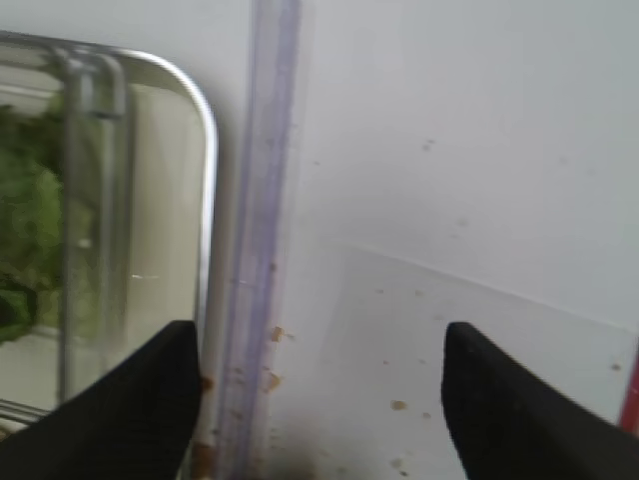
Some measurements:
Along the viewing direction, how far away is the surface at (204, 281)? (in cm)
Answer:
Maybe 21.8 cm.
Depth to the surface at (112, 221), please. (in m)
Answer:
Roughly 0.197 m from the viewpoint.
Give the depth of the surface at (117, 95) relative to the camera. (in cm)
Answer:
17.0 cm, roughly.
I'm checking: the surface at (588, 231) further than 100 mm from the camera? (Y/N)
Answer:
Y
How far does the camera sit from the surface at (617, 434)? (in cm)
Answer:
7.3 cm or so.
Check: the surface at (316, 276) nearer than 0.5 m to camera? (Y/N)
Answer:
Y
